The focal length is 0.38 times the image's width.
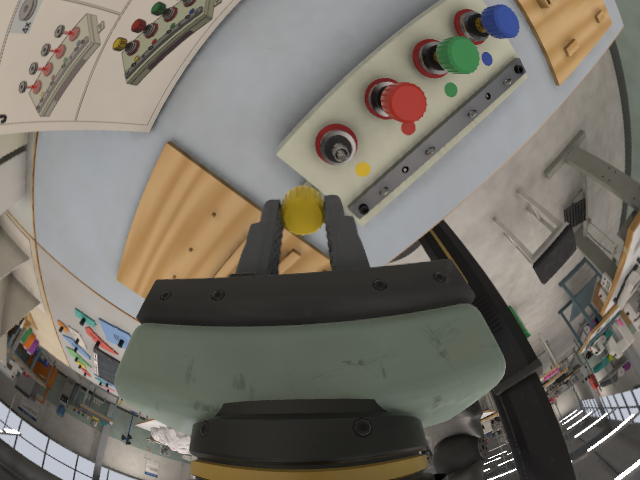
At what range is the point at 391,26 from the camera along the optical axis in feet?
0.554

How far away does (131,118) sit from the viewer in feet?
0.571

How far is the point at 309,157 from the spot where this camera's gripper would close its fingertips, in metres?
0.076

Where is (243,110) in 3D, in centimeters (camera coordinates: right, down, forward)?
(-7.7, -13.1, 21.5)

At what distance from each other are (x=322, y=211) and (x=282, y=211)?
0.98 inches

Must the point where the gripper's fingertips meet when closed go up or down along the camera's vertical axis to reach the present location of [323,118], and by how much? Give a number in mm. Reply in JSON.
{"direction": "up", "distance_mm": 85}

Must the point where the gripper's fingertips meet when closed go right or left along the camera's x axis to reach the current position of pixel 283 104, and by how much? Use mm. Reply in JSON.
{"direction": "left", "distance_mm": 25}

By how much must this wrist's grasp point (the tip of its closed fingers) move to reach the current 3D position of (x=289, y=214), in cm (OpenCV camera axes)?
(-0.8, 0.4, -1.2)

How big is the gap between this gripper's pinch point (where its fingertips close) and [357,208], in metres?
0.091

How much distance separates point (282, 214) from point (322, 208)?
0.025 meters

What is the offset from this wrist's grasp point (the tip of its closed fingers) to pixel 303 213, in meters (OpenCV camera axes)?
(0.001, 0.004, -0.012)

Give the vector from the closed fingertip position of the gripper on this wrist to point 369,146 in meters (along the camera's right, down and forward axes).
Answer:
(0.057, -0.066, 0.048)

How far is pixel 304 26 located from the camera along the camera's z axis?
0.555 feet

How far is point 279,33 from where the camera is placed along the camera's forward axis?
0.564 ft

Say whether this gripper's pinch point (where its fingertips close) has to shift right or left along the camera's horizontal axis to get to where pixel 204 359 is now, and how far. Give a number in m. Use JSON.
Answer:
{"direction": "left", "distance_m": 0.018}

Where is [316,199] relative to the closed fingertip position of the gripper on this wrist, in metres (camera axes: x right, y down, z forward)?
(0.009, -0.005, -0.015)

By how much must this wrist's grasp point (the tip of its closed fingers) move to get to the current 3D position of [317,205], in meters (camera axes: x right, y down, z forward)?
(0.010, -0.001, -0.014)

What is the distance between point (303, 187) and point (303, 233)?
30 mm

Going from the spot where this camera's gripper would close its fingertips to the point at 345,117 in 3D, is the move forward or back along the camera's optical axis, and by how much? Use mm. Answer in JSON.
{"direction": "forward", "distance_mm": 32}

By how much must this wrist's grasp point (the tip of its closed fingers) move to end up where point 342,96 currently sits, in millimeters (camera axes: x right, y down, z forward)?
(30, -102, 21)
